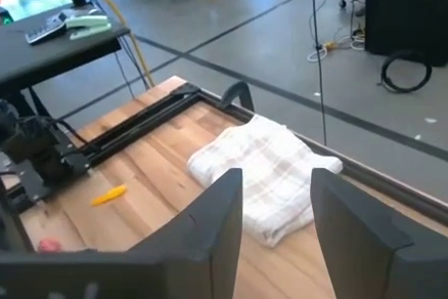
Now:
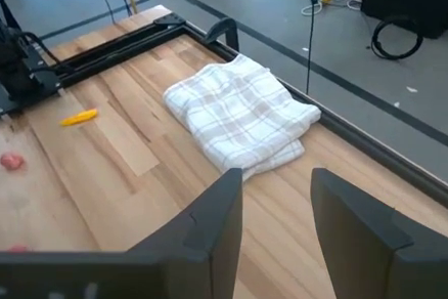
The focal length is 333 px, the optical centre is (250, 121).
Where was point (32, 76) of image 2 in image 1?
[63, 160]
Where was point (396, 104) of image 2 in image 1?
[417, 137]
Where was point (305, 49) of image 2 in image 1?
[317, 94]
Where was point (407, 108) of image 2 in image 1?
[429, 139]
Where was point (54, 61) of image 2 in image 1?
[82, 143]
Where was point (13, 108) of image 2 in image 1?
[47, 193]
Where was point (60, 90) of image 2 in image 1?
[89, 170]
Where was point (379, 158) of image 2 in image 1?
[409, 203]
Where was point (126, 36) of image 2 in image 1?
[146, 110]
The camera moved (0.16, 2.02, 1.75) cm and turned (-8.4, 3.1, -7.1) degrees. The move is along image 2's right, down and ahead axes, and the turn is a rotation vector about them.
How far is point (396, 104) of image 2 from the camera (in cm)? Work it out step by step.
In image 1: (417, 137)
Lens distortion: small
Without the rotation = (417, 137) rotated by (8.4, -3.1, 7.1) degrees = (395, 107)
Shift in y = 107 − 104 = 3 px, too small to triangulate
Depth by eye ≈ 183.0 cm
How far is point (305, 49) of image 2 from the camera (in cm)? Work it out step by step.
In image 1: (317, 94)
Lens distortion: small
Without the rotation = (317, 94) rotated by (8.4, -3.1, 7.1) degrees = (306, 52)
Shift in y = 52 − 49 = 3 px, too small to triangulate
Depth by eye ≈ 224.7 cm
